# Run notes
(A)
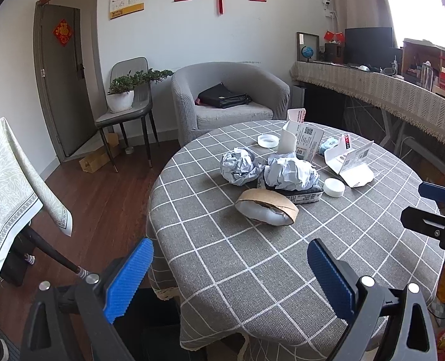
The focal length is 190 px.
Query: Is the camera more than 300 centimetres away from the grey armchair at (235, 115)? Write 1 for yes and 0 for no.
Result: 0
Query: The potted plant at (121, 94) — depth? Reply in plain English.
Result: Looking through the camera, the potted plant at (121, 94) is about 113.5 centimetres away.
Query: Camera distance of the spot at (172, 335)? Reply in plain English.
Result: The range from the camera to the spot at (172, 335) is 45.9 centimetres.
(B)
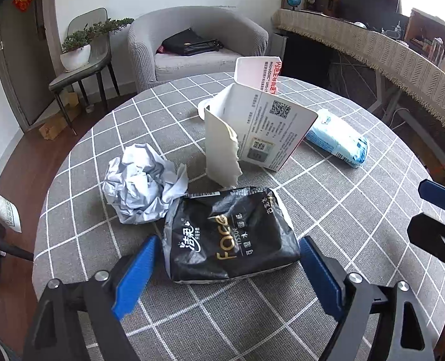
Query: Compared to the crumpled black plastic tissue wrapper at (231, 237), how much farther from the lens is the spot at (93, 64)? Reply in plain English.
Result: Along the optical axis, the spot at (93, 64) is offset behind the crumpled black plastic tissue wrapper at (231, 237) by 69.8 centimetres.
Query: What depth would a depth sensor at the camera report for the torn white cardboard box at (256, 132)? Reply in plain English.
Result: The torn white cardboard box at (256, 132) sits 12.6 centimetres from the camera.
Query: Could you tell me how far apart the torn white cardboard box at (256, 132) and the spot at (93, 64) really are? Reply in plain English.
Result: A straight line from the torn white cardboard box at (256, 132) to the spot at (93, 64) would be 123.0 centimetres long.
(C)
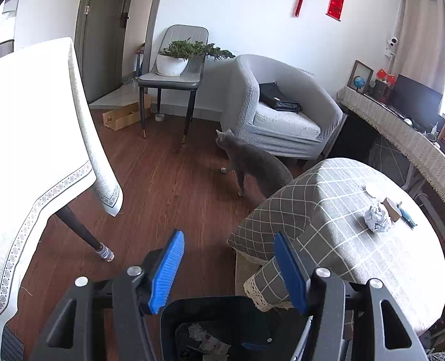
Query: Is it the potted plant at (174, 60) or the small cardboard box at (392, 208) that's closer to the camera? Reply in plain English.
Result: Of the potted plant at (174, 60) and the small cardboard box at (392, 208), the one in front from the camera's view is the small cardboard box.
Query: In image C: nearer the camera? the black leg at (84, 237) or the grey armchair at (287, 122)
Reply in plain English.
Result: Of the black leg at (84, 237) and the grey armchair at (287, 122), the shallower in depth is the black leg.
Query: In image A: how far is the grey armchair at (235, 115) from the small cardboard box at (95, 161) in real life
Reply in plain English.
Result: In the real scene, the small cardboard box at (95, 161) and the grey armchair at (235, 115) are separated by 121.3 centimetres, point to point.
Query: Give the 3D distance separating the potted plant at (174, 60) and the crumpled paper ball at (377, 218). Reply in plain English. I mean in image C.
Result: As the crow flies, the potted plant at (174, 60) to the crumpled paper ball at (377, 218) is 129.2 centimetres.
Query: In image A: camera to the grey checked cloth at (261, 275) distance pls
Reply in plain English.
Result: The grey checked cloth at (261, 275) has a depth from the camera of 14.9 centimetres.
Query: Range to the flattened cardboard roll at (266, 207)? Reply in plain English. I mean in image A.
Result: Looking through the camera, the flattened cardboard roll at (266, 207) is about 18.7 centimetres away.
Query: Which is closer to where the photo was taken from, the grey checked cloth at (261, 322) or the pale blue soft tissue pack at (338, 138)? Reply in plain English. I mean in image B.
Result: Checking the grey checked cloth at (261, 322) against the pale blue soft tissue pack at (338, 138), the one with less depth is the grey checked cloth.
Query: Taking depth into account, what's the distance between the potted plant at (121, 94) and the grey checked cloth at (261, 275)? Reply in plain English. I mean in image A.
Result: The Euclidean distance from the potted plant at (121, 94) to the grey checked cloth at (261, 275) measures 141.6 centimetres.
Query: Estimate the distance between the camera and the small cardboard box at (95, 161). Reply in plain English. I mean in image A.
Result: The depth of the small cardboard box at (95, 161) is 138.3 centimetres.
